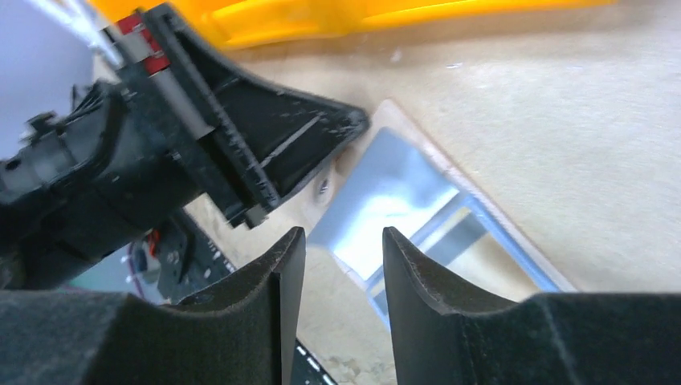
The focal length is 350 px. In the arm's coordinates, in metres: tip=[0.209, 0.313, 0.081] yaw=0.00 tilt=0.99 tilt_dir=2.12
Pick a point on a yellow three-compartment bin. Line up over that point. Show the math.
Yellow three-compartment bin: at (244, 23)
Spot straight below the gripper: (421, 214)
Gap right in the picture ≈ -0.107 m
Gap up in the picture ≈ 0.121 m
Picture right, in the arm's axes = (cos(yaw), sin(yaw)) = (cos(0.00), sin(0.00)) = (1.000, 0.000)
Picture up, in the arm's axes = (-sin(yaw), cos(yaw)) = (0.000, 1.000)
Move = gap right × picture right + gap up × picture up = -0.107 × (1.000, 0.000) + 0.121 × (0.000, 1.000) = (-0.107, 0.121) m
Target = tip + move = (0.209, 0.313) + (-0.107, 0.121) = (0.102, 0.434) m
Distance to move = √((-0.107)² + 0.121²) = 0.162 m
Lined up before moving (within 0.02 m)? 0.162 ≥ 0.02, so no
